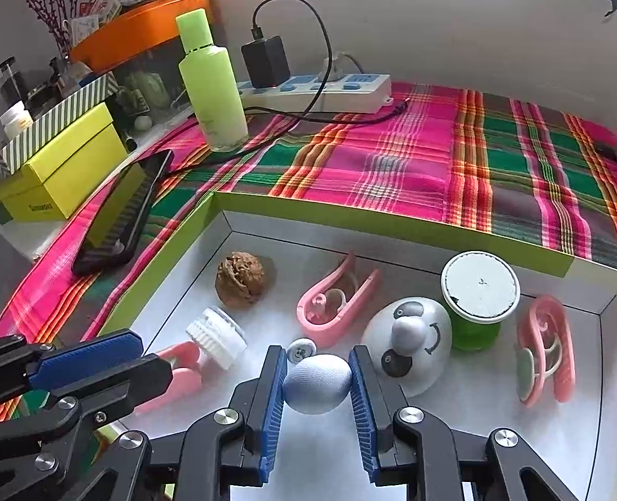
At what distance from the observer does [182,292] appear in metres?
0.179

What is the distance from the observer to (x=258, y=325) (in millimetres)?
157

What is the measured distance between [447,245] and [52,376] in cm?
18.9

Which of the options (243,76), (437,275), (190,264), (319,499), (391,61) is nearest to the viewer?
(319,499)

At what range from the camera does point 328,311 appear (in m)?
0.140

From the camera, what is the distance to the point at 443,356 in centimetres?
10.8

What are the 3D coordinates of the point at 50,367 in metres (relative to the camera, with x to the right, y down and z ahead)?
(-0.110, 0.046, 0.093)

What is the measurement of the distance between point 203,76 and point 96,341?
0.248 meters

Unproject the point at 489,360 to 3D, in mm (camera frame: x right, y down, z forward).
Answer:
(81, 48, 118)

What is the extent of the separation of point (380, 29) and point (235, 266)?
451 mm

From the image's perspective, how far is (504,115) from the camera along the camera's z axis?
280 millimetres

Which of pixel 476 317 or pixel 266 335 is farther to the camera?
pixel 266 335

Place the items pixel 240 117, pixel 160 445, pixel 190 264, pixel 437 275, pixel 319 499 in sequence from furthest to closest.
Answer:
pixel 240 117
pixel 190 264
pixel 437 275
pixel 319 499
pixel 160 445

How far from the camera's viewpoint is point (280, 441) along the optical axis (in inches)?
4.53

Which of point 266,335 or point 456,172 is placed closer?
point 266,335

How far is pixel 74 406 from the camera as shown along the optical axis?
7.3 cm

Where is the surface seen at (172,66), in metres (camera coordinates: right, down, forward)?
(-0.233, -0.321, 0.442)

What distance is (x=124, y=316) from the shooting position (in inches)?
5.60

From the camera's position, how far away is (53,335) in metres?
0.186

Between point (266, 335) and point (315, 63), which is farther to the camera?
point (315, 63)

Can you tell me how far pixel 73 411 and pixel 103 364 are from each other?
48mm

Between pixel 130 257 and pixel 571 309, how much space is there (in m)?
0.296

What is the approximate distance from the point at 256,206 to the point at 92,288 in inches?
6.19
